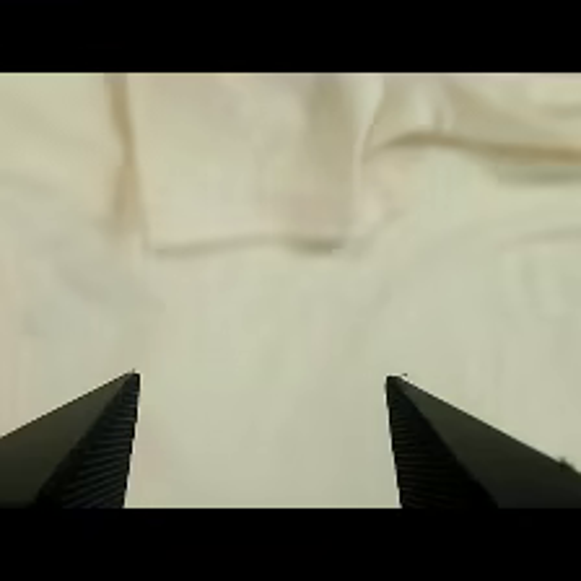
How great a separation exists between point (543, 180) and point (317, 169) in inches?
6.90

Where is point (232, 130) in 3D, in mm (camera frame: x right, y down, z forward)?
(-19, -85, 311)

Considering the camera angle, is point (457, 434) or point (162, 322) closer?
point (457, 434)

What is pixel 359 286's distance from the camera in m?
0.349

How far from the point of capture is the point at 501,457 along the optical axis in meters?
0.084

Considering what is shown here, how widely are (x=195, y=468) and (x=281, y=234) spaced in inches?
5.02

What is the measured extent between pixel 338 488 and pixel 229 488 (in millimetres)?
71

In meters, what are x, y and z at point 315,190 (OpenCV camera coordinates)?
(0.024, -0.059, 0.333)

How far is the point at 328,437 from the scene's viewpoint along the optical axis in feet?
1.158

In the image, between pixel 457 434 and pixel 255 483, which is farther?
pixel 255 483

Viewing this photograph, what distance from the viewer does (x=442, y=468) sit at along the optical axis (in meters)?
0.089

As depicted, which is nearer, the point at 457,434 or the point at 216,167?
the point at 457,434

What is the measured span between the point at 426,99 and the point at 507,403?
0.206 meters

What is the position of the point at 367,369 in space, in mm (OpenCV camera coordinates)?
(55, 40, 358)

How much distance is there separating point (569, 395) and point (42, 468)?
44.6cm

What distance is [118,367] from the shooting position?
29.0 centimetres

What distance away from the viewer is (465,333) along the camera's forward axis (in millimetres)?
389

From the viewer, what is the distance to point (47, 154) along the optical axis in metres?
0.270

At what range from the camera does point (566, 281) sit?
1.398 feet

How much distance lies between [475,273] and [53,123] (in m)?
0.259

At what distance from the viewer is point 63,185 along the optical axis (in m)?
0.274
